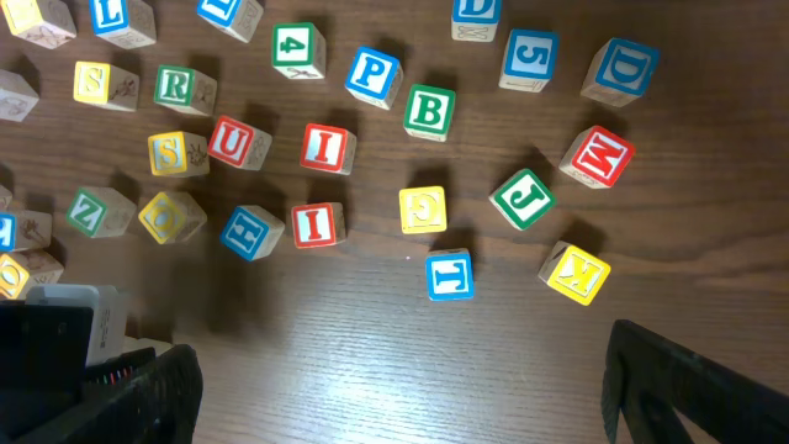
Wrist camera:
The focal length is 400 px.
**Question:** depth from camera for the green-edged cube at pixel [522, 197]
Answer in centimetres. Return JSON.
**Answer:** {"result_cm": 25.9}

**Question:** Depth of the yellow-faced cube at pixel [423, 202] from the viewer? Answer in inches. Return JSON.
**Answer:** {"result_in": 10.6}

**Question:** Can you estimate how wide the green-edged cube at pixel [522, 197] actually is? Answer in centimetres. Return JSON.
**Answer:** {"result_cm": 3.1}

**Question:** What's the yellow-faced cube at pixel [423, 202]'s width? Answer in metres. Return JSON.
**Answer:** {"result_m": 0.030}

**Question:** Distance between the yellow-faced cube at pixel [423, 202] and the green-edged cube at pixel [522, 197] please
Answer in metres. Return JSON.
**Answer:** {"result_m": 0.064}

